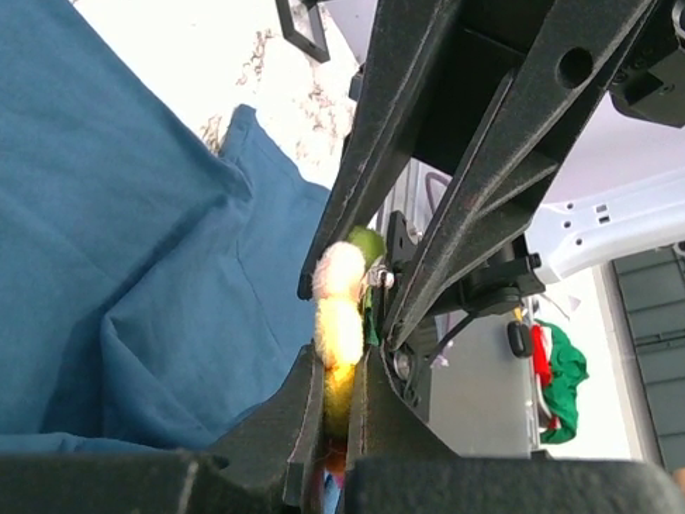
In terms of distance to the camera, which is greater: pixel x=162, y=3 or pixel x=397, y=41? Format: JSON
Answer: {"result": "pixel x=162, y=3"}
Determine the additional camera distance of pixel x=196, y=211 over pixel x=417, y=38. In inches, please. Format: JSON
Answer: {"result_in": 7.5}
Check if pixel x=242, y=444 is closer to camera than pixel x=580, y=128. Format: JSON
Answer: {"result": true}
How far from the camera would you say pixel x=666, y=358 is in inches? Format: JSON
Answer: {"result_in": 90.8}
